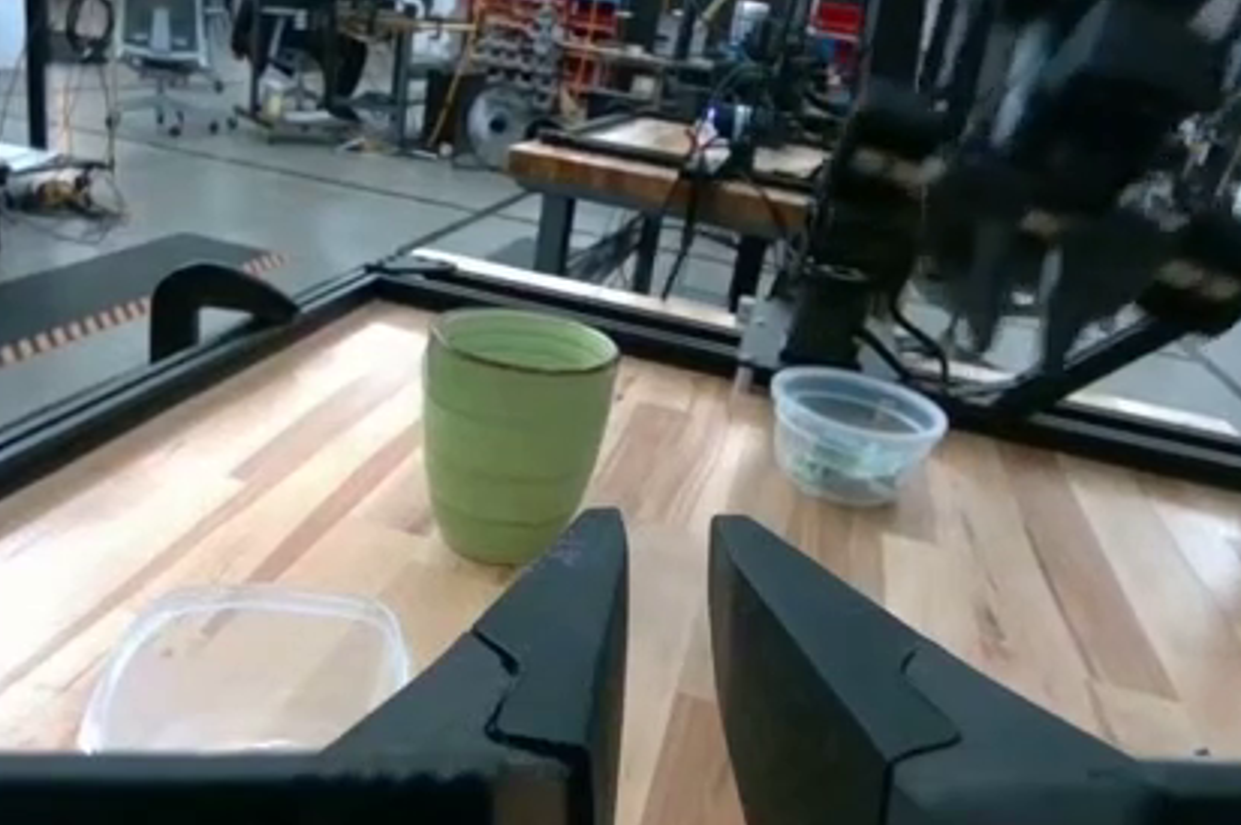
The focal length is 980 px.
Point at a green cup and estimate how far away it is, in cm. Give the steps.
Pixel: (519, 429)
Edge pixels: (480, 562), (530, 311)
Size in the image = sqrt((530 - 480)^2 + (562 - 311)^2) = 256 px
Real size: about 13.0 cm
Depth = focal length * real size / size in the image = 980 * 13.0 / 256 = 49.8 cm
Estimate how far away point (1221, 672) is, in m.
0.492
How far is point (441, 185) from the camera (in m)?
5.029
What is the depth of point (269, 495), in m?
0.519
